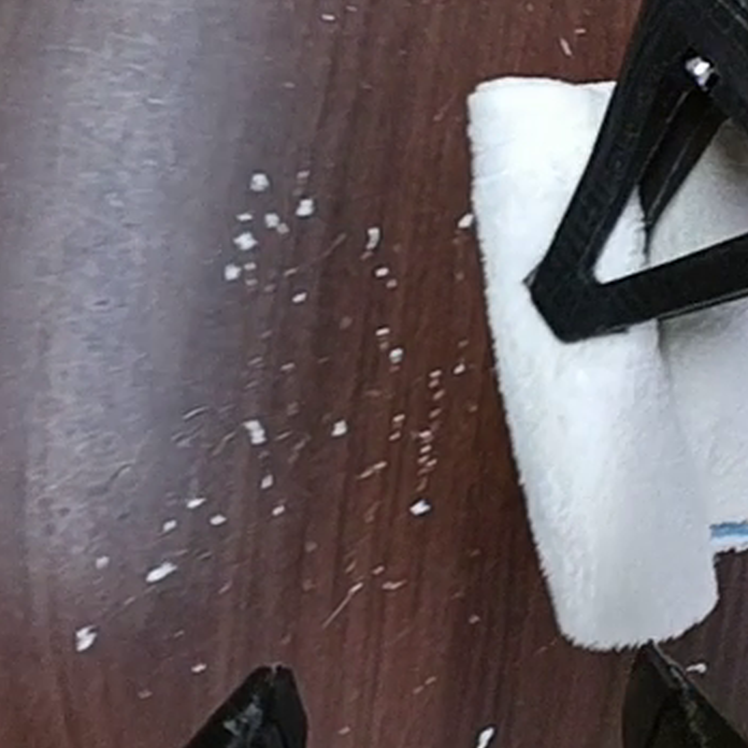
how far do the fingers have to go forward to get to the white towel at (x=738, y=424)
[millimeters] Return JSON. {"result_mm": 89}
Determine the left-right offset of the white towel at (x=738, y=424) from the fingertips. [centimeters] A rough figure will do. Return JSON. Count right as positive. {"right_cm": 7}
